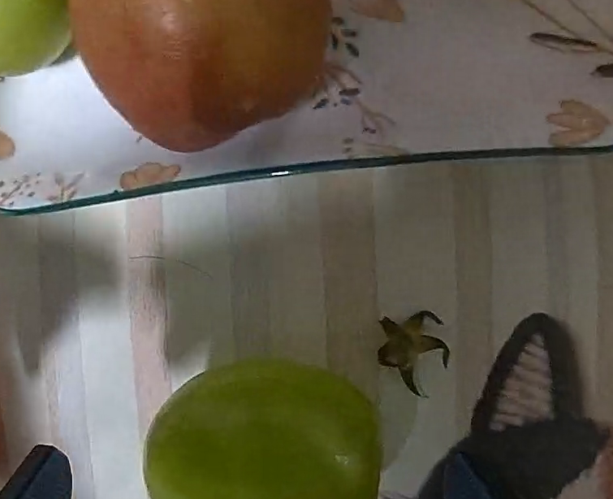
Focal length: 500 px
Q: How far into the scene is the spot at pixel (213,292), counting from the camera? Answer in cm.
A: 14.9 cm
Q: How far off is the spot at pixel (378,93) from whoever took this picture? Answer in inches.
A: 5.2 in
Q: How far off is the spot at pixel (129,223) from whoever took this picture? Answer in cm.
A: 15.5 cm
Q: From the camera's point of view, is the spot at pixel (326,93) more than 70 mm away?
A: Yes
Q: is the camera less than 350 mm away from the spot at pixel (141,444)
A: Yes
